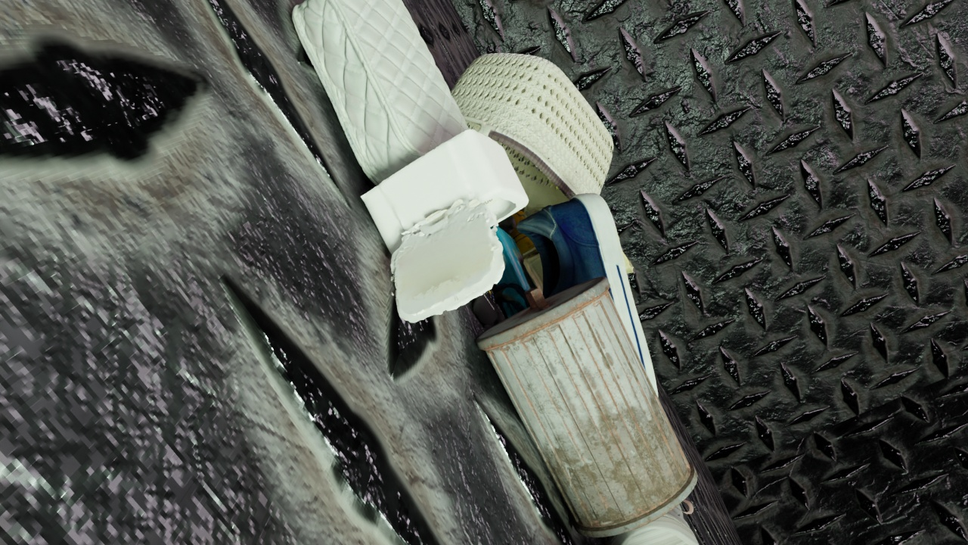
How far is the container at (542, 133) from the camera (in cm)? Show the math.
Endpoints: (490, 53), (584, 194)
True size ≈ 21.1 cm
Size in the image = sqrt((584 - 490)^2 + (194 - 53)^2) = 169 px
Focal length ≈ 690 px
Distance from the camera = focal length * true size / size in the image = 690 * 21.1 / 169 = 86.1 cm
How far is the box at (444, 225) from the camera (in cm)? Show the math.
Endpoints: (390, 269), (528, 197)
True size ≈ 11.6 cm
Size in the image = sqrt((528 - 390)^2 + (269 - 197)^2) = 156 px
Distance from the camera = focal length * true size / size in the image = 690 * 11.6 / 156 = 51.3 cm
